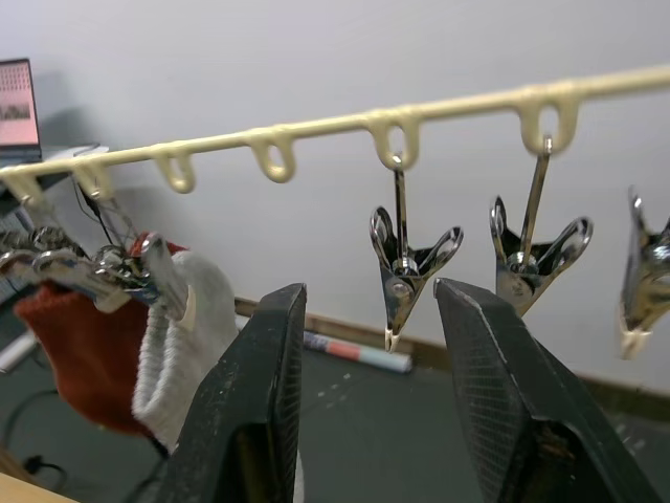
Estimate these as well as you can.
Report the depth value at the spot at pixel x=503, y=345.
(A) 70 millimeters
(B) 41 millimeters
(A) 70 millimeters
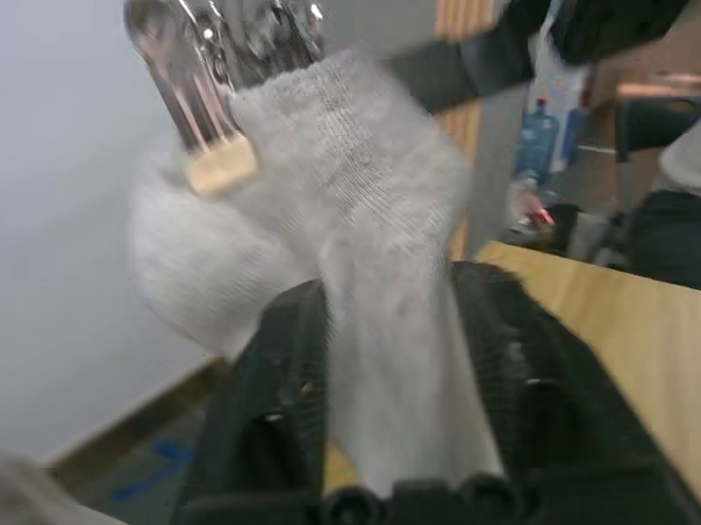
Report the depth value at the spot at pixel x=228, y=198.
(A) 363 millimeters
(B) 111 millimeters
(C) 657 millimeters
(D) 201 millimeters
(B) 111 millimeters
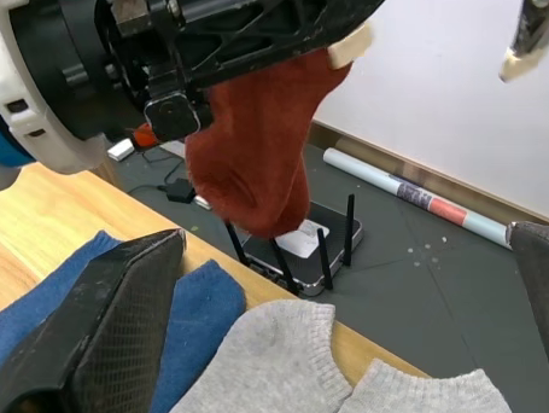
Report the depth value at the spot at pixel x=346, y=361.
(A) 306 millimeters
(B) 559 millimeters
(A) 306 millimeters
